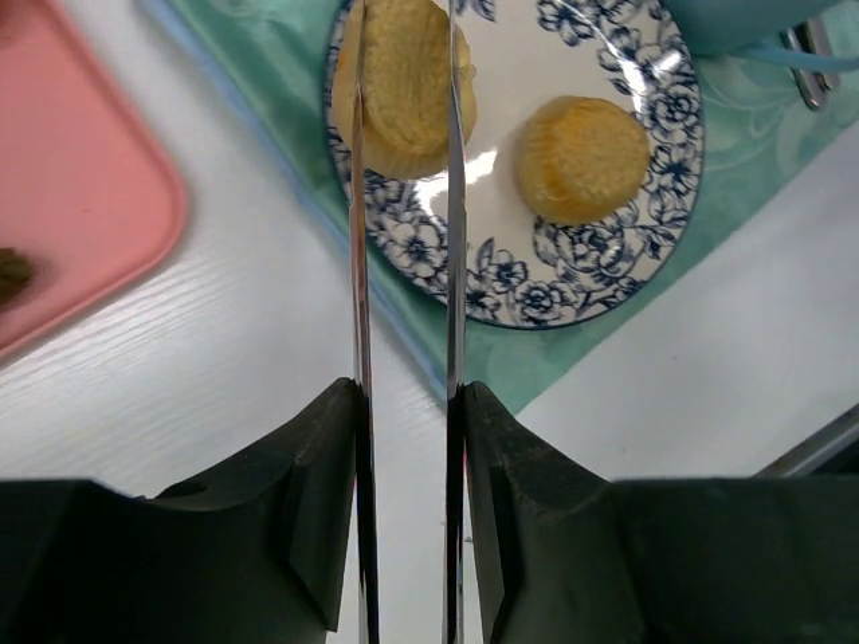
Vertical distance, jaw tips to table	123 millimeters
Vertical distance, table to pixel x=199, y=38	18 millimeters
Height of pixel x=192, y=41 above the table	16 millimeters
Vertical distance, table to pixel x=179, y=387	0 millimeters
